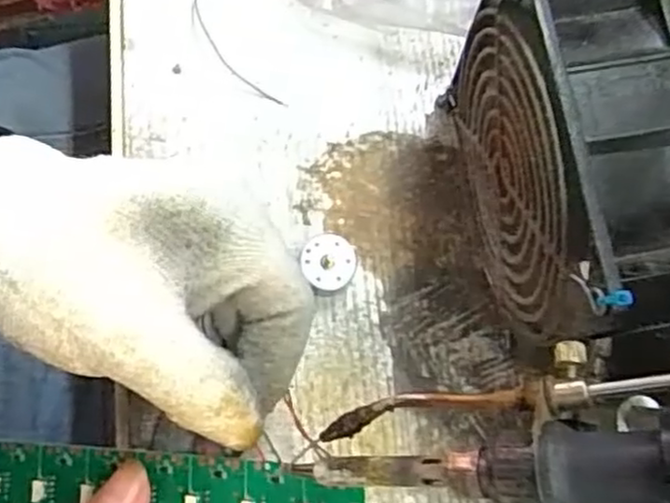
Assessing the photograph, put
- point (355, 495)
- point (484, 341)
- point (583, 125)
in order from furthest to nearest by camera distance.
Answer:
1. point (484, 341)
2. point (355, 495)
3. point (583, 125)

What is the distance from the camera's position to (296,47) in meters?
0.33

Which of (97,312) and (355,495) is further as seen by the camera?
(355,495)

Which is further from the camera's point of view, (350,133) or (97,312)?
(350,133)

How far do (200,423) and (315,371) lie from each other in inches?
3.76

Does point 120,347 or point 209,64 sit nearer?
point 120,347

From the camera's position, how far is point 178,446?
24.1 centimetres

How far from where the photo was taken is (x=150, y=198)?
210 mm

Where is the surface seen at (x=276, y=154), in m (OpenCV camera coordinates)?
(-0.026, -0.043, 0.316)

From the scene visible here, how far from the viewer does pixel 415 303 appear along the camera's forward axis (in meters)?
0.30

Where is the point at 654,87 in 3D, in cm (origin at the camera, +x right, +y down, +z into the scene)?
(8.8, -4.5, 19.7)

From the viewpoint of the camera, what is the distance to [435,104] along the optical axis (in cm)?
32.1

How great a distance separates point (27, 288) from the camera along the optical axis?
0.20 metres

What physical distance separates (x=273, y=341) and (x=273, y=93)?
13.5cm

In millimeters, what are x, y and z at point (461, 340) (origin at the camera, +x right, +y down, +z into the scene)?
(53, 38, 303)

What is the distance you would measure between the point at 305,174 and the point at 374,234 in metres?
0.04

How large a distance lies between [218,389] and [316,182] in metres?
0.13

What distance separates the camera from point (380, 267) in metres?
0.31

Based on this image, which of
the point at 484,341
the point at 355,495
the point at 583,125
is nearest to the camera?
the point at 583,125

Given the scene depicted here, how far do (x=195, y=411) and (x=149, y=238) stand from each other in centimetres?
5.2

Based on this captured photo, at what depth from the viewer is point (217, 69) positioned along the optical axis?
0.32m

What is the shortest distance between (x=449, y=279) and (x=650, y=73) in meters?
0.13

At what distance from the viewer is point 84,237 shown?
20.4cm
